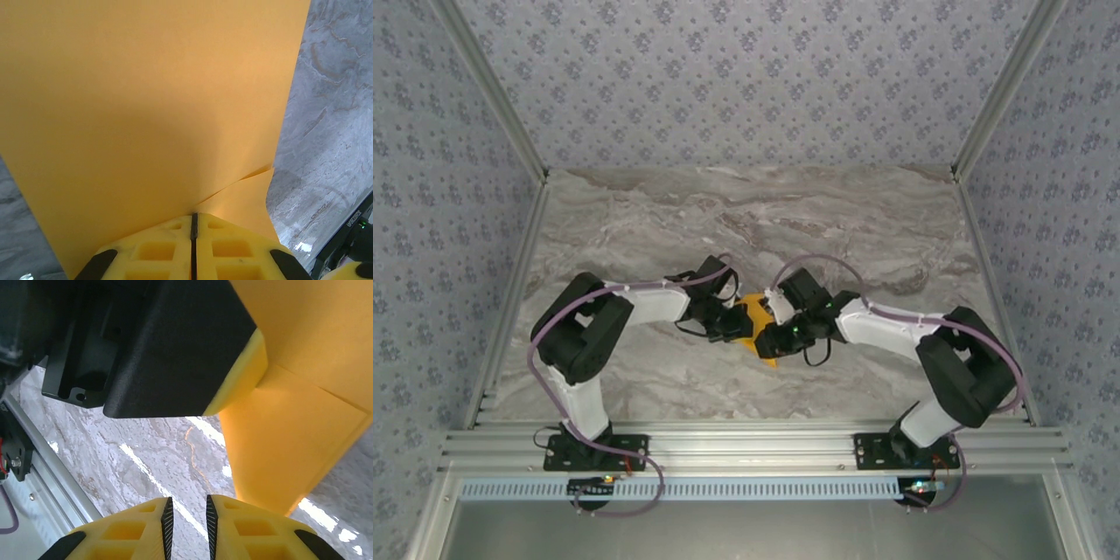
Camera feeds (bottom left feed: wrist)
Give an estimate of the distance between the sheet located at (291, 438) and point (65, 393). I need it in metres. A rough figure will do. 0.10
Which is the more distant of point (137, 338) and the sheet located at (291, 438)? sheet located at (291, 438)
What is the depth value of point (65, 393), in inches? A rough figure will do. 3
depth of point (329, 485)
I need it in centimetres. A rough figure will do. 10
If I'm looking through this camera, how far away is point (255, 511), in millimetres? 74
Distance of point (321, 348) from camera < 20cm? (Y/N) Y
